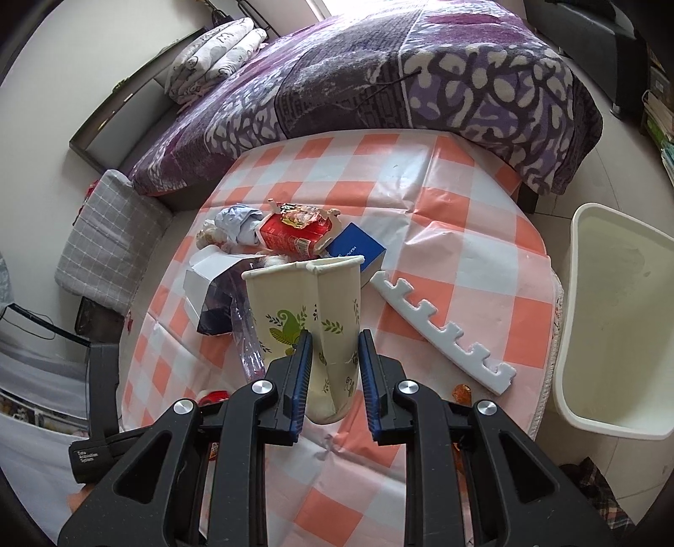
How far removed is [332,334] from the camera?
0.113 meters

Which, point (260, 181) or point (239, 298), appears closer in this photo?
point (239, 298)

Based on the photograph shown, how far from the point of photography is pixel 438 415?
6.4cm

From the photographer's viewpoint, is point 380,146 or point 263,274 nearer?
point 263,274

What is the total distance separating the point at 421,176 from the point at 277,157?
27.5 centimetres

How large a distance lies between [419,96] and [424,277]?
11.18 inches

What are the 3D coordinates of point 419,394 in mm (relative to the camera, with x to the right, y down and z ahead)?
(26, 38, 74)

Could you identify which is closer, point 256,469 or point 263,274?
point 256,469

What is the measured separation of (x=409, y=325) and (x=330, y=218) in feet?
0.440

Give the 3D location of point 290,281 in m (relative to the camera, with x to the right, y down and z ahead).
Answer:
(-0.022, 0.003, 0.123)

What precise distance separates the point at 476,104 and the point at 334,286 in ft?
1.154

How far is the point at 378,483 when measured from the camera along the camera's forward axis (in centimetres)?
16.2

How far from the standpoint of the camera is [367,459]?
0.177m

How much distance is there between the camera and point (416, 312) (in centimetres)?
20.1

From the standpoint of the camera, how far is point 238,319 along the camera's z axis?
248 millimetres

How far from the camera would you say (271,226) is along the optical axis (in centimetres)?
28.9

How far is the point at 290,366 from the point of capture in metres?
0.094

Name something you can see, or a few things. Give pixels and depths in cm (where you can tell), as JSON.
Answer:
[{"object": "blue box", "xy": [358, 250]}, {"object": "white bin", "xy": [611, 324]}, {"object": "red carton", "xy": [295, 234], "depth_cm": 26.8}, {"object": "notched white foam strip", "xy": [442, 333], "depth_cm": 18.6}, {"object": "purple blanket", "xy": [421, 72], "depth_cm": 28.1}, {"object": "crushed cream paper cup", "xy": [312, 303], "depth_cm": 11.4}]
